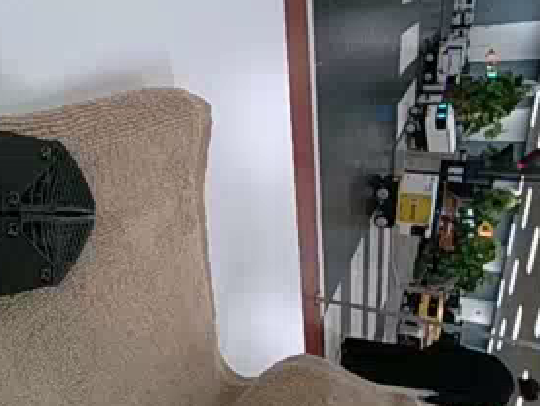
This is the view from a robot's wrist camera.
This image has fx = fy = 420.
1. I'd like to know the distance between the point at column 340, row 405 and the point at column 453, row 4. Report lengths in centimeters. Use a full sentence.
From the point at column 340, row 405 to the point at column 453, row 4 it is 748.0 cm.
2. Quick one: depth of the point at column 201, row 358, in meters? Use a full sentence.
The estimated depth of the point at column 201, row 358 from the camera is 0.321 m.
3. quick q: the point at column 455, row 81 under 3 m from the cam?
Nope.
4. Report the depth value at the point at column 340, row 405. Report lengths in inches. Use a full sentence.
In this image, the depth of the point at column 340, row 405 is roughly 12.7 in.
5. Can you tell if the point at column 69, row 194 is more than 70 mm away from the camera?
Yep.
